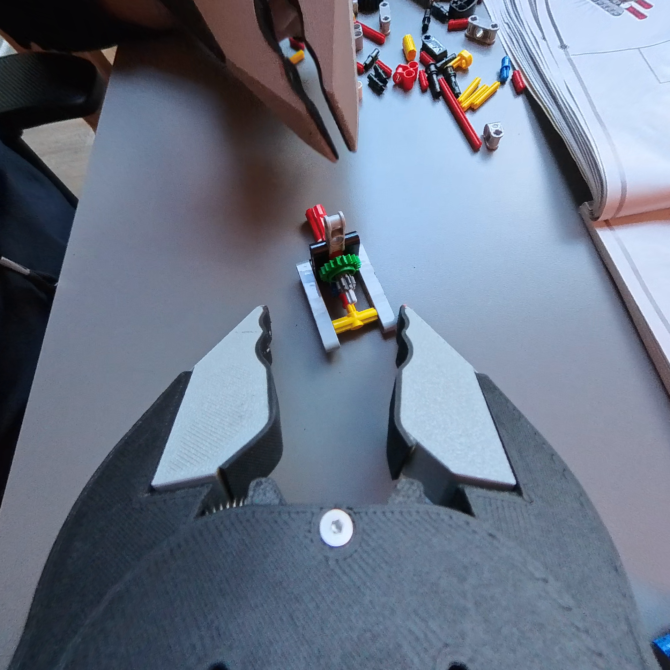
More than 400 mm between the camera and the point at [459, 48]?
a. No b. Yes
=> a. No
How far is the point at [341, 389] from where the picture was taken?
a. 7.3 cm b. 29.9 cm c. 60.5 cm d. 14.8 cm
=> d. 14.8 cm
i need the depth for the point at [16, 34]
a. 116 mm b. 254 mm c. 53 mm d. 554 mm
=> b. 254 mm
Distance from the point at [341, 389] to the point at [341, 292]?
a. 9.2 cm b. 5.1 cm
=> b. 5.1 cm
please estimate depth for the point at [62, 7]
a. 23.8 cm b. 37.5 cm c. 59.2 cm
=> a. 23.8 cm
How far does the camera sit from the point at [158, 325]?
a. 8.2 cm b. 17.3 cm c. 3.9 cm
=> b. 17.3 cm
